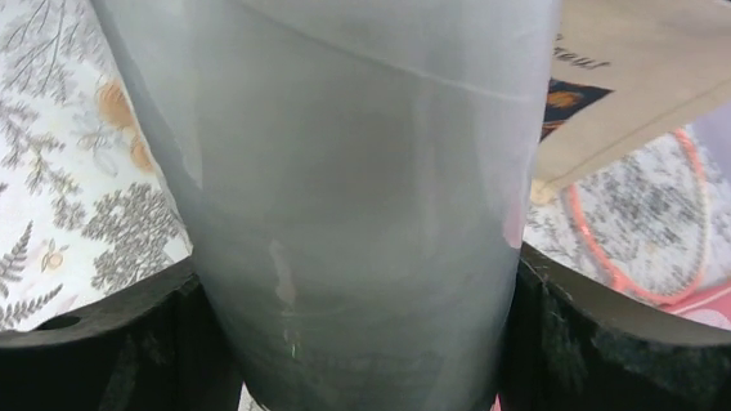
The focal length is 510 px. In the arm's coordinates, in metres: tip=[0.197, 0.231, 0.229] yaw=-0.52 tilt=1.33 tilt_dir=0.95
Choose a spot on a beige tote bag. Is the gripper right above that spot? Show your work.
Beige tote bag: at (654, 52)
Where the gripper would land: (245, 329)
Error right in the image ≈ 0.179 m
Error up in the image ≈ 0.129 m
Image right, in the arm's axes = (cos(yaw), sin(yaw)) = (cos(-0.52), sin(-0.52)) = (0.868, -0.497)
Image up, in the arm's axes = (-sin(yaw), cos(yaw)) = (0.497, 0.868)
Move = error right × image right + error up × image up = 0.179 × (0.868, -0.497) + 0.129 × (0.497, 0.868) = (0.219, 0.023) m
Target = tip + move = (0.197, 0.231) + (0.219, 0.023) = (0.416, 0.254) m
Length of the move = √(0.219² + 0.023²) = 0.220 m
Lined up (within 0.02 m)? 0.220 ≥ 0.02, so no
